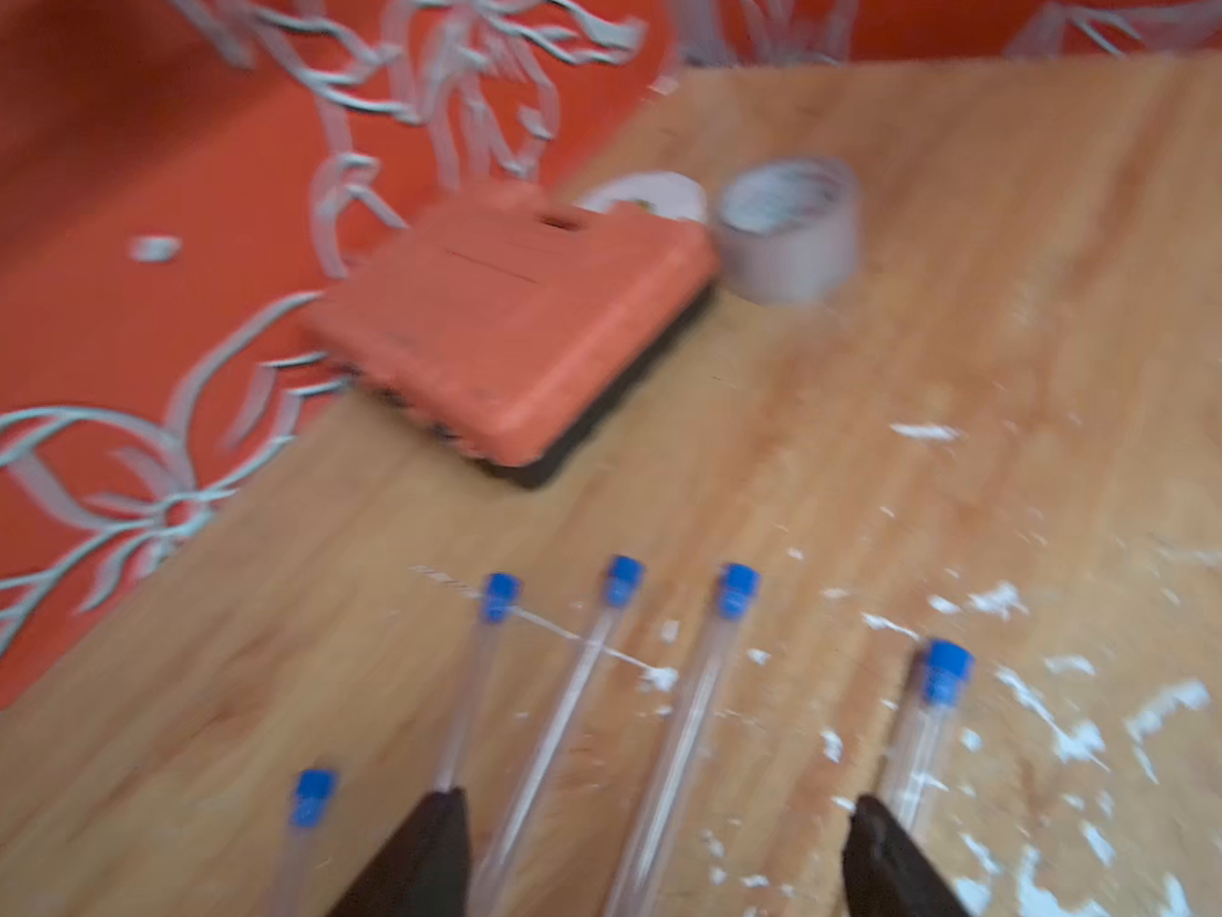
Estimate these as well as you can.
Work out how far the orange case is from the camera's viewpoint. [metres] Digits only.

0.388

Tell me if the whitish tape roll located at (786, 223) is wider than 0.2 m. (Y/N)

N.

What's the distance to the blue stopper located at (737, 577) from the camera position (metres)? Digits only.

0.283

